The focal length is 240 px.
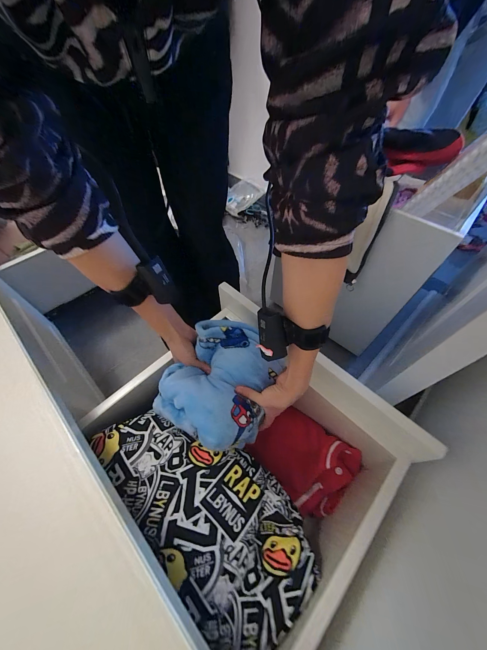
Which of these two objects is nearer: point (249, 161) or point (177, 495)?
point (177, 495)

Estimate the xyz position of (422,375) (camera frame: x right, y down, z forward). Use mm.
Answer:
(363, 103, 488)

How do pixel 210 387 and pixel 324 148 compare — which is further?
pixel 210 387

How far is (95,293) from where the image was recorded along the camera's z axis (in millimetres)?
896

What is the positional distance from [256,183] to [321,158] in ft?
3.960

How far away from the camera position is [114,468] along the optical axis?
386 mm

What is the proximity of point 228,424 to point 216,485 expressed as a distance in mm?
112

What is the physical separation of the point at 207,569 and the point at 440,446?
0.375 m

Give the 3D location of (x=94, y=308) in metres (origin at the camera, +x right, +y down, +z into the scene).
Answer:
(-0.552, -0.060, 0.894)

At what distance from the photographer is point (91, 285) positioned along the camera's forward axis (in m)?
0.895

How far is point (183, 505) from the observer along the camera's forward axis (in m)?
0.367

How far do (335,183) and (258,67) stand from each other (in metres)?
1.320

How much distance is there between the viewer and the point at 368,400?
40.6 cm

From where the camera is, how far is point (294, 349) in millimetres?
346

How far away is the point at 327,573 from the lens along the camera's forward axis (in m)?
0.341

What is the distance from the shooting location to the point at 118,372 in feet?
2.788

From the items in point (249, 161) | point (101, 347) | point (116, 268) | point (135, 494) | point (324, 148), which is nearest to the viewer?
point (324, 148)

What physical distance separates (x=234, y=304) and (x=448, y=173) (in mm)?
485

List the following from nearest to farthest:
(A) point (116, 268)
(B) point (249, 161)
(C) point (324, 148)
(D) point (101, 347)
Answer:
1. (C) point (324, 148)
2. (A) point (116, 268)
3. (D) point (101, 347)
4. (B) point (249, 161)

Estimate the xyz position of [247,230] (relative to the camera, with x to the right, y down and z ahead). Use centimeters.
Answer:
(2.2, -50.4, 128.3)

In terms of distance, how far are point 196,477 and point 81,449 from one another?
17.5cm

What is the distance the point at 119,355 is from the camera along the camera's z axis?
876 mm
